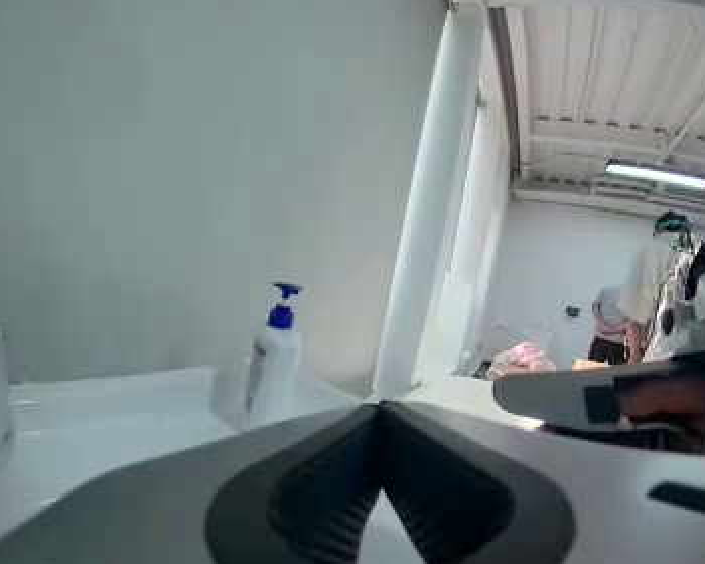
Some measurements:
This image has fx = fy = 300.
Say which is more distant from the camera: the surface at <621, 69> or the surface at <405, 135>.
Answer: the surface at <621, 69>
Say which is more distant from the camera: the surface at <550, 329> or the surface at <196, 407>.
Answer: the surface at <550, 329>
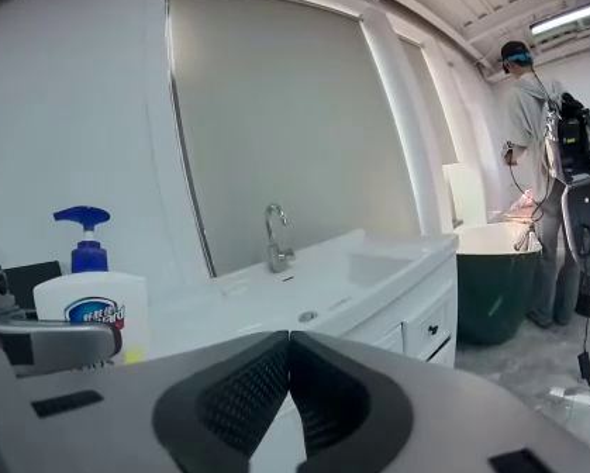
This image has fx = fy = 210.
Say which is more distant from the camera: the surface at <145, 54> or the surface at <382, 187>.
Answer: the surface at <382, 187>
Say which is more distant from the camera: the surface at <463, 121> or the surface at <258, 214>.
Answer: the surface at <463, 121>
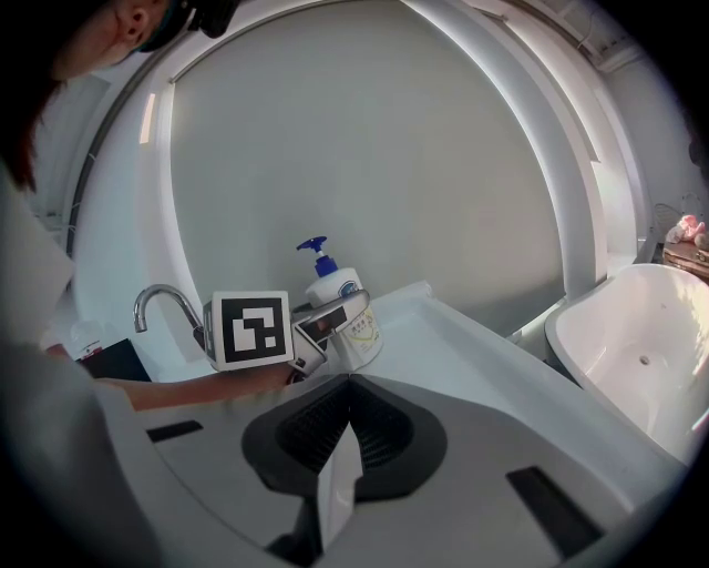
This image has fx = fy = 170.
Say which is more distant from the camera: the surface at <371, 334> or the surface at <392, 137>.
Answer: the surface at <392, 137>
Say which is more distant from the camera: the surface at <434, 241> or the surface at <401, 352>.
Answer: the surface at <434, 241>
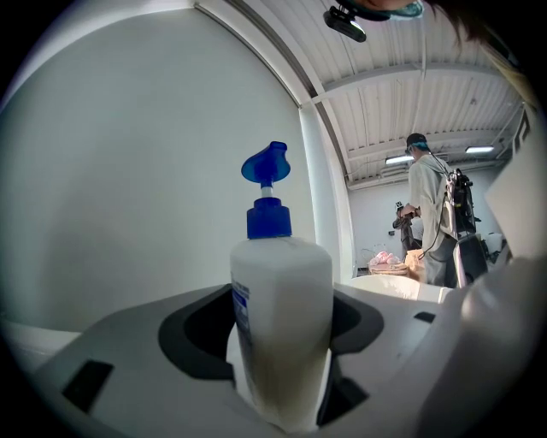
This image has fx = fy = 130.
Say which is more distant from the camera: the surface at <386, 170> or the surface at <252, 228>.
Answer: the surface at <386, 170>
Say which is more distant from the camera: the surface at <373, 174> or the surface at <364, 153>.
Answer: the surface at <373, 174>
